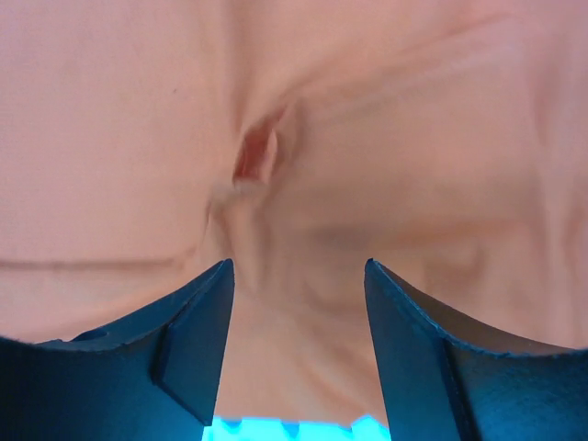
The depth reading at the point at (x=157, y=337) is 7.4 cm.
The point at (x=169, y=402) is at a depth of 7.8 cm.
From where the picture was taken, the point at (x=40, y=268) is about 22.4 cm away.
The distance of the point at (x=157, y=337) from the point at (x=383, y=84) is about 14.5 cm.
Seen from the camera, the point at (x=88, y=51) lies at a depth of 18.3 cm.
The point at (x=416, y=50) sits 16.1 cm from the camera.
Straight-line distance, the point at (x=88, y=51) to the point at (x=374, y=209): 16.7 cm.
